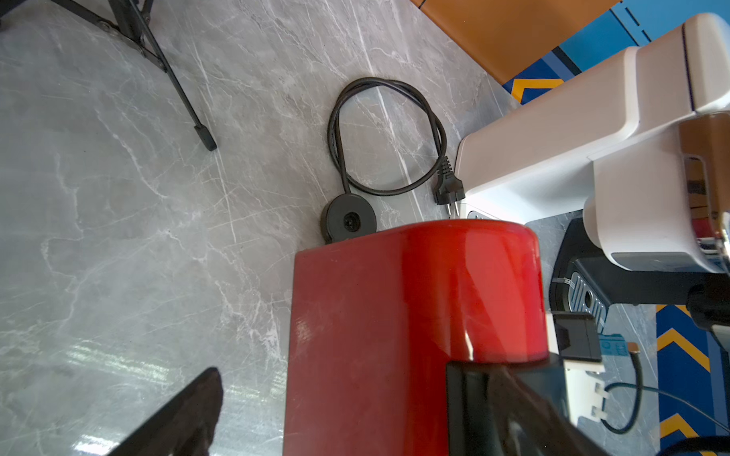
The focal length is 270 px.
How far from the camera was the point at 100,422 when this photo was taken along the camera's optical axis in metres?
0.186

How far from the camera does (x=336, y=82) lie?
12.73 inches

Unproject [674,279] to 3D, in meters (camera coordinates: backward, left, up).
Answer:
(-0.381, -0.422, -0.066)

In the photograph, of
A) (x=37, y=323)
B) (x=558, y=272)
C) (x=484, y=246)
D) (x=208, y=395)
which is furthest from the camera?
(x=558, y=272)

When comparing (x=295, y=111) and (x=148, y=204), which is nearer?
(x=148, y=204)

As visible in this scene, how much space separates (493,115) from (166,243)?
48.4cm

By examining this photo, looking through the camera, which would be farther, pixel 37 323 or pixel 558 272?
pixel 558 272

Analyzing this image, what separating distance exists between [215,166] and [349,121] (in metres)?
0.158

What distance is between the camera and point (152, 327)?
20.8cm

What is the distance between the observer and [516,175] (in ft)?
0.989

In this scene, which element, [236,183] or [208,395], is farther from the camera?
[236,183]

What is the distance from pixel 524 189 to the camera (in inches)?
12.26

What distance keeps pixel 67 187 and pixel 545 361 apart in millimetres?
325

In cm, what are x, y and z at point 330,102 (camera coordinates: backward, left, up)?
(-31.5, 4.2, 13.8)

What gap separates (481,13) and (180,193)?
1.576ft

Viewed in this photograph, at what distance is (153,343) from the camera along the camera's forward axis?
206mm

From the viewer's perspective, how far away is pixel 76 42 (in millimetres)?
213

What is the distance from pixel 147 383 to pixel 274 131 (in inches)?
9.13

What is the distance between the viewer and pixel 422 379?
118 millimetres

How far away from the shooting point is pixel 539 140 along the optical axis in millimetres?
289

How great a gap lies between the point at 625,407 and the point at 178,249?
2.402 feet

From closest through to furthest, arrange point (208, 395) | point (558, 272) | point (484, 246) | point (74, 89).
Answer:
point (208, 395) < point (484, 246) < point (74, 89) < point (558, 272)

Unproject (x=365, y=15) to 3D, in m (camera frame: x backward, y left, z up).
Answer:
(-0.362, 0.001, 0.267)
